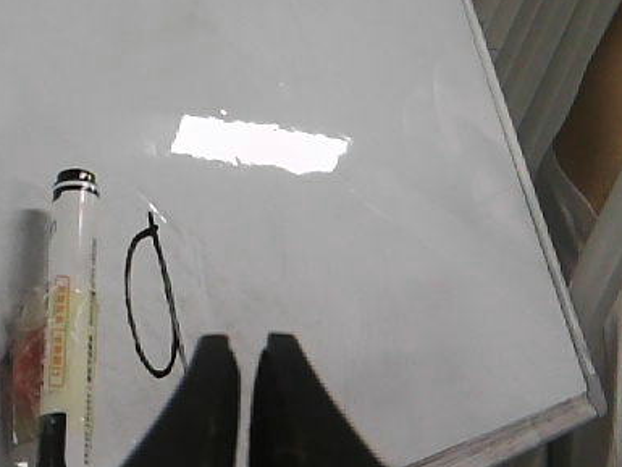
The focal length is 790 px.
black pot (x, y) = No black pot in this image
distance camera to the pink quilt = No pink quilt visible
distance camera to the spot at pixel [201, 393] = 9 cm
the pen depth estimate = 23 cm
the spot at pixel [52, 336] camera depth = 23 cm
